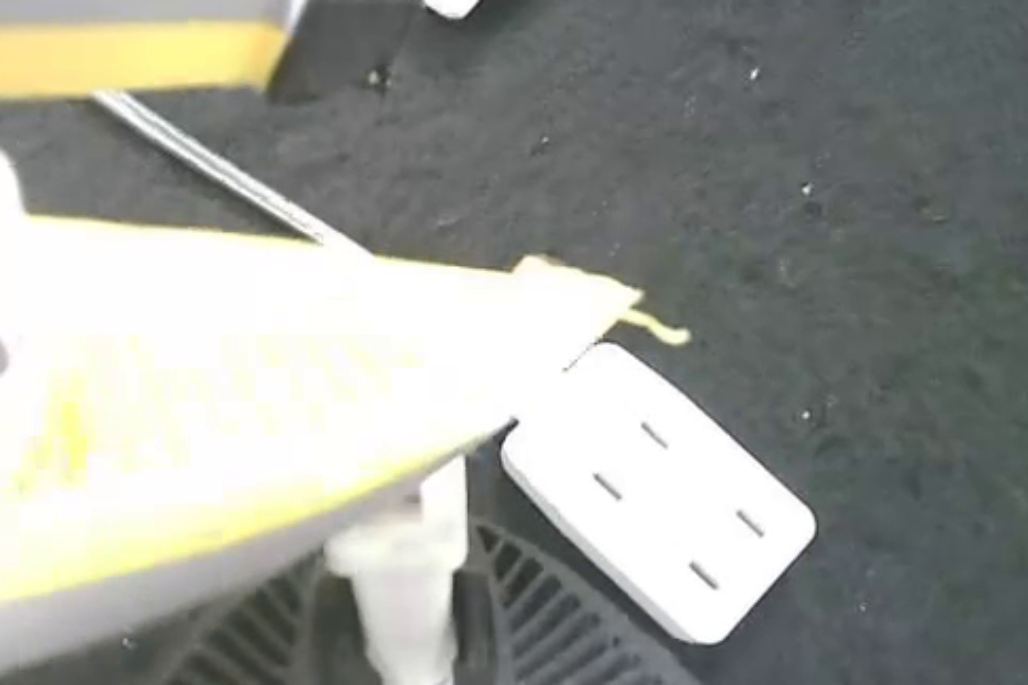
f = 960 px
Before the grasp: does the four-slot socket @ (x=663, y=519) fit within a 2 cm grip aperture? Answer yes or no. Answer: no
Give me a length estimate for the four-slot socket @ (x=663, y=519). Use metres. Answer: 0.05 m
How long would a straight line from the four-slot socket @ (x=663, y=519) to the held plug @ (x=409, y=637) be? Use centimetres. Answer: 6 cm
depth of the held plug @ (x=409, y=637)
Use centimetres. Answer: 11 cm
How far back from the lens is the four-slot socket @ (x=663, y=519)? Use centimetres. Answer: 16 cm
